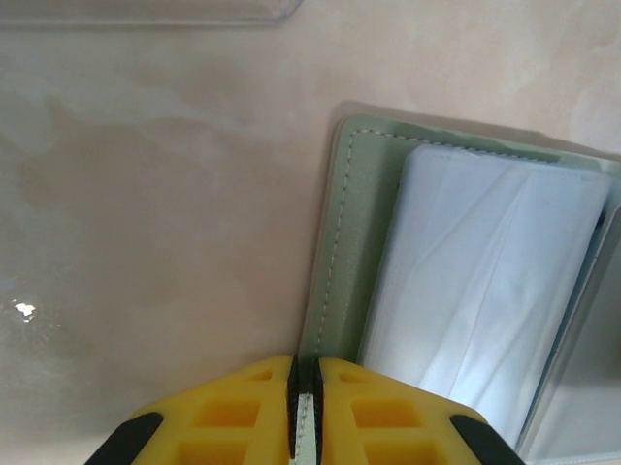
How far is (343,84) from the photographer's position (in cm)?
7.8

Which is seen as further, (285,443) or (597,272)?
(597,272)

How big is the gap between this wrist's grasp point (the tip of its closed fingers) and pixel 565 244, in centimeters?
7.7

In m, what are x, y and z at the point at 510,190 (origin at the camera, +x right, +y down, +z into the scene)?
(0.050, -0.011, 0.092)

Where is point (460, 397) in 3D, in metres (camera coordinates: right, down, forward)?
(0.044, 0.046, 0.107)

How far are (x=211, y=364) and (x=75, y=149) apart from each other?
2.10 inches

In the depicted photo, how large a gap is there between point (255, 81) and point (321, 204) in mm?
29

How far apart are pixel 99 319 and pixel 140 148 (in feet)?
0.118

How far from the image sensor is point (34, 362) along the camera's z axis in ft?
0.250

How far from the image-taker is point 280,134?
0.077 meters

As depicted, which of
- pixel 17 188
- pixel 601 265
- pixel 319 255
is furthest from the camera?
pixel 601 265

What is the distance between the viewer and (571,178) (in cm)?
9.7

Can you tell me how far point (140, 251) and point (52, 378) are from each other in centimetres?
3.3

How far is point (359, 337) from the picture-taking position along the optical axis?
9.5 centimetres

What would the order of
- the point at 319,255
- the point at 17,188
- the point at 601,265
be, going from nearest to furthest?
the point at 17,188 → the point at 319,255 → the point at 601,265

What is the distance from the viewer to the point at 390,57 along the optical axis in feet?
0.260

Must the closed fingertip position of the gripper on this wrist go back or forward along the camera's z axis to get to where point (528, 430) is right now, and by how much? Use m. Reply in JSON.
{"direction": "forward", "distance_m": 0.029}

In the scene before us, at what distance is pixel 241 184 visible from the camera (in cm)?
7.8

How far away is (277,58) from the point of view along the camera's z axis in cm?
7.3

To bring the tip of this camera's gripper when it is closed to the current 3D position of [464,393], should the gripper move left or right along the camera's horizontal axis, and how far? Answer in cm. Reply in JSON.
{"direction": "right", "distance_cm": 4.5}

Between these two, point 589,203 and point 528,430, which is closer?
point 589,203

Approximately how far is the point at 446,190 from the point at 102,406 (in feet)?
0.300

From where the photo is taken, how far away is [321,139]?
0.080m

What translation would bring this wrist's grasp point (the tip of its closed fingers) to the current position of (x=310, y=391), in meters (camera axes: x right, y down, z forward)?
(0.001, 0.005, 0.003)

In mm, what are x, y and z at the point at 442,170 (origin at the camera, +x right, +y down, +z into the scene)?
(31, -15, 86)

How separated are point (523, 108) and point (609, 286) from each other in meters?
0.063
